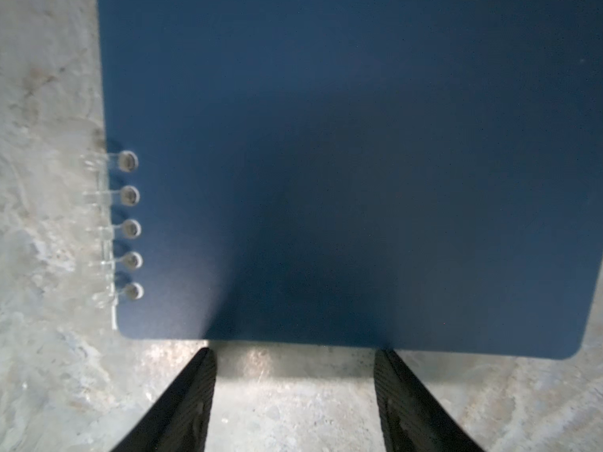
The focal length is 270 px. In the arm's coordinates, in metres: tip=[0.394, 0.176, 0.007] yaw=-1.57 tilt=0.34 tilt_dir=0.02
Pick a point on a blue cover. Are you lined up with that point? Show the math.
Blue cover: pixel (378, 135)
Where the gripper would land: (291, 353)
Gap right in the image ≈ 0.027 m
Gap up in the image ≈ 0.075 m
Image right, in the arm's axes = (cos(yaw), sin(yaw)) = (cos(-1.57), sin(-1.57)) = (0.001, -1.000)
Image up, in the arm's axes = (-sin(yaw), cos(yaw)) = (1.000, 0.001)
Move = gap right · image right + gap up · image up = 0.027 · (0.001, -1.000) + 0.075 · (1.000, 0.001) = (0.075, -0.027) m
New position = tip + move = (0.394, 0.176) + (0.075, -0.027) = (0.469, 0.149) m
Distance to move = √(0.075² + (-0.027)²) = 0.080 m
Lined up (within 0.02 m)? 0.080 ≥ 0.02, so no
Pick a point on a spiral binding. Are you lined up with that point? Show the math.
Spiral binding: pixel (122, 160)
Where the gripper would land: (291, 353)
Gap right in the image ≈ -0.058 m
Gap up in the image ≈ 0.066 m
Image right, in the arm's axes = (cos(yaw), sin(yaw)) = (cos(-1.57), sin(-1.57)) = (0.001, -1.000)
Image up, in the arm's axes = (-sin(yaw), cos(yaw)) = (1.000, 0.001)
Move = gap right · image right + gap up · image up = -0.058 · (0.001, -1.000) + 0.066 · (1.000, 0.001) = (0.066, 0.058) m
New position = tip + move = (0.394, 0.176) + (0.066, 0.058) = (0.460, 0.234) m
Distance to move = √(0.066² + 0.058²) = 0.088 m
Lined up (within 0.02 m)? 0.088 ≥ 0.02, so no
